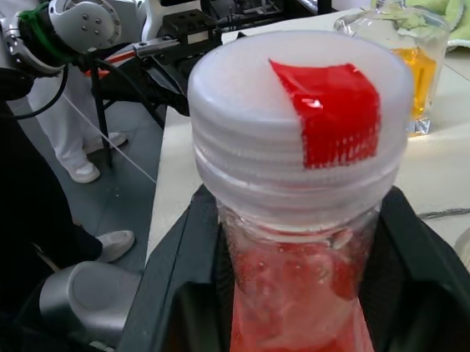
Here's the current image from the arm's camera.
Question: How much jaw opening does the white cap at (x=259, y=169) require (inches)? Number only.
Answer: 1.5

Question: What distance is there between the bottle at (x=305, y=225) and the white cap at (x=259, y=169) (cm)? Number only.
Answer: 1.4

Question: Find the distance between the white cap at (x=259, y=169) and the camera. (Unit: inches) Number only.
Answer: 2.1

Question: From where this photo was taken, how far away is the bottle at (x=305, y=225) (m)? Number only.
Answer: 0.057

